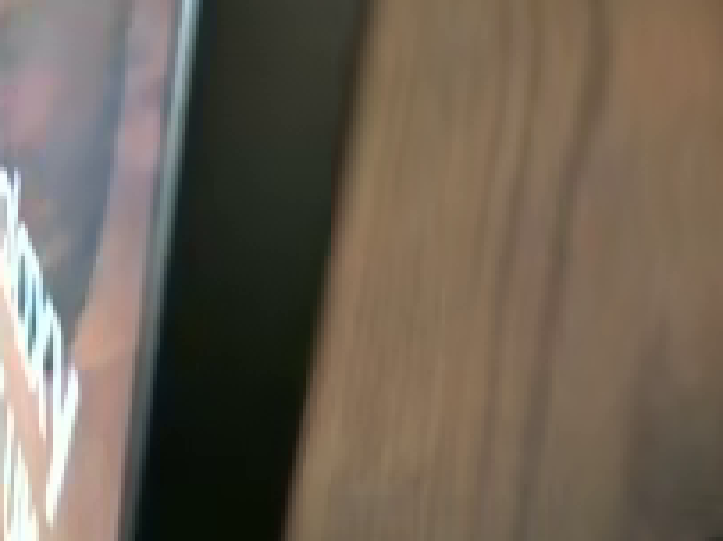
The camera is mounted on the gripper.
1. How far does the spot at pixel x=685, y=400 lie from the point of view of this shot (meters)? Round it.
0.30 metres
2. I need the actual distance from the spot at pixel x=635, y=147 to the spot at pixel x=511, y=496, not the on-screen one. Answer in meters. Round it.
0.11 metres
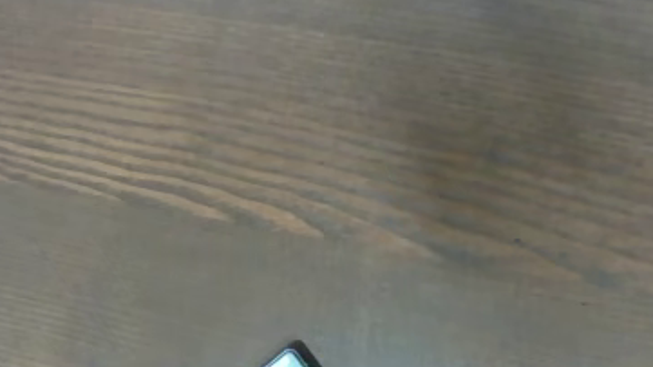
3. How far does the spot at pixel x=619, y=299 lie from the point of view of this shot (meters)? Round it.
0.33 metres
4. I need the actual distance from the spot at pixel x=132, y=35 to the spot at pixel x=619, y=299, not the on-screen one. Answer in meters. Round it.
0.37 metres
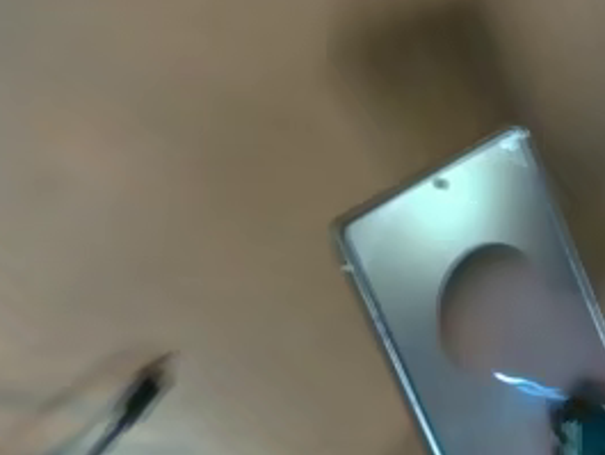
5. How far does the spot at pixel x=254, y=417 lie from the point of view of this shot (meters)? Round it.
0.41 metres
6. I need the actual distance from the spot at pixel x=85, y=350 to the spot at pixel x=218, y=177, not the on-screen one. Answer in meters. Round it.
0.09 metres
